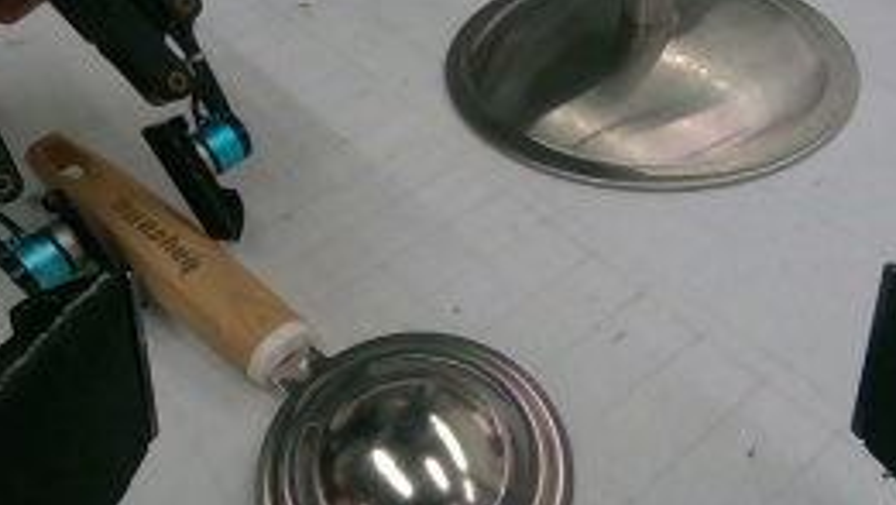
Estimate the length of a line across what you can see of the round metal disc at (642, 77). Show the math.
True span ≈ 14.2 cm
Endpoints: (448, 77), (856, 77)
Apparent span = 856 − 448 = 408 px
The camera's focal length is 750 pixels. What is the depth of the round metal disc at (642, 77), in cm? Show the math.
Distance = focal length × true span / apparent span = 750 × 14.2 / 408 = 26.1 cm
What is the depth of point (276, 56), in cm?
31.1
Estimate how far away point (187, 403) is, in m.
0.20
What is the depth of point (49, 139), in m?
0.24
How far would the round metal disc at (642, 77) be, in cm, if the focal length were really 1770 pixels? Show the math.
Distance = focal length × true span / apparent span = 1770 × 14.2 / 408 = 61.6 cm
